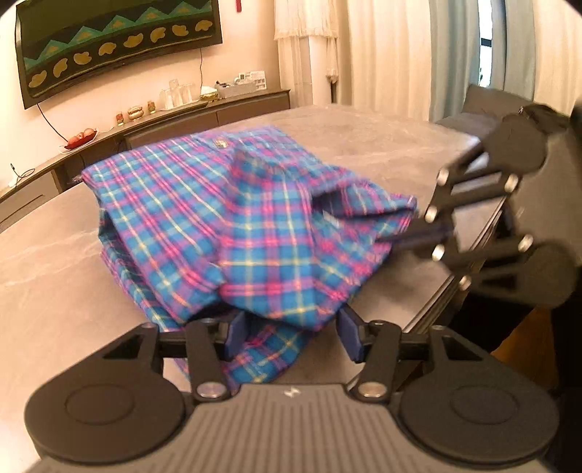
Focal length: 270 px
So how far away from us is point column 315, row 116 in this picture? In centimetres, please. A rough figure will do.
Approximately 74cm.
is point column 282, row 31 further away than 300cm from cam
No.
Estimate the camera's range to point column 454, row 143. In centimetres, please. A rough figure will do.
Approximately 55cm.
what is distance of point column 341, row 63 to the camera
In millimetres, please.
Approximately 1676mm.
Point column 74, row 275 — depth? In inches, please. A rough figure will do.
Approximately 10in.
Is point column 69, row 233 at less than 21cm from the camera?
No.
